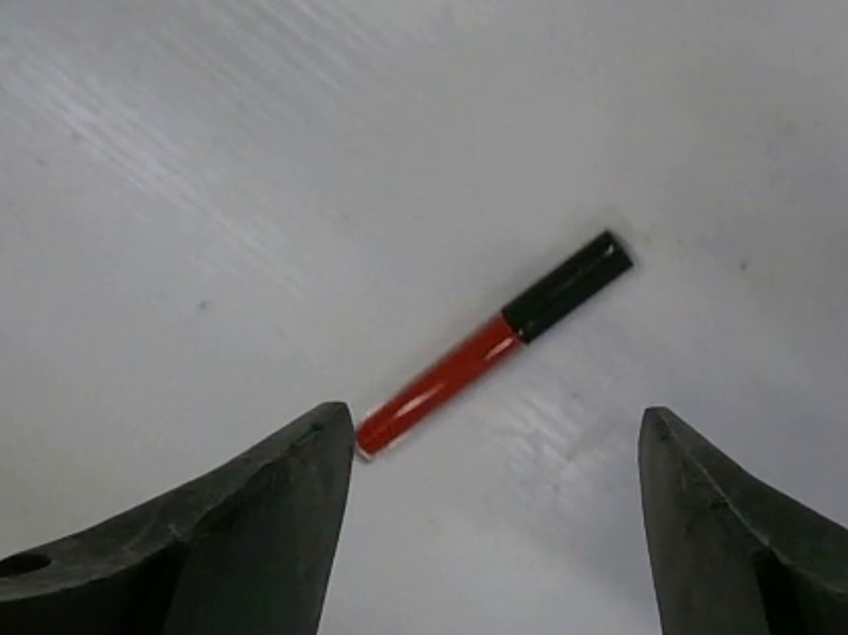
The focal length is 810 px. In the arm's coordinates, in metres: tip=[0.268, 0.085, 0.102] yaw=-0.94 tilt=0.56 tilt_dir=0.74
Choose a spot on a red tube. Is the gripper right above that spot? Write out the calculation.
Red tube: at (493, 342)
Going straight down, the gripper lands at: (525, 297)
Error right in the image ≈ -0.009 m
Error up in the image ≈ -0.013 m
Image right, in the arm's axes = (cos(yaw), sin(yaw)) = (cos(-0.94), sin(-0.94)) = (0.590, -0.808)
Image up, in the arm's axes = (-sin(yaw), cos(yaw)) = (0.808, 0.590)
Move = error right · image right + error up · image up = -0.009 · (0.590, -0.808) + (-0.013) · (0.808, 0.590) = (-0.016, 0.000) m
Goal = tip + move = (0.268, 0.085) + (-0.016, 0.000) = (0.252, 0.085) m
Length of the move = √((-0.016)² + 0.000²) = 0.016 m
Lined up (within 0.02 m)? 0.016 < 0.02, so yes
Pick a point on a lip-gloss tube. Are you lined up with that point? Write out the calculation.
Lip-gloss tube: at (601, 260)
Going straight down, the gripper lands at: (525, 297)
Error right in the image ≈ 0.020 m
Error up in the image ≈ 0.011 m
Image right, in the arm's axes = (cos(yaw), sin(yaw)) = (cos(-0.94), sin(-0.94)) = (0.590, -0.808)
Image up, in the arm's axes = (-sin(yaw), cos(yaw)) = (0.808, 0.590)
Move = error right · image right + error up · image up = 0.020 · (0.590, -0.808) + 0.011 · (0.808, 0.590) = (0.021, -0.010) m
Goal = tip + move = (0.268, 0.085) + (0.021, -0.010) = (0.289, 0.075) m
Length of the move = √(0.021² + (-0.010)²) = 0.023 m
Lined up (within 0.02 m)? 0.023 ≥ 0.02, so no
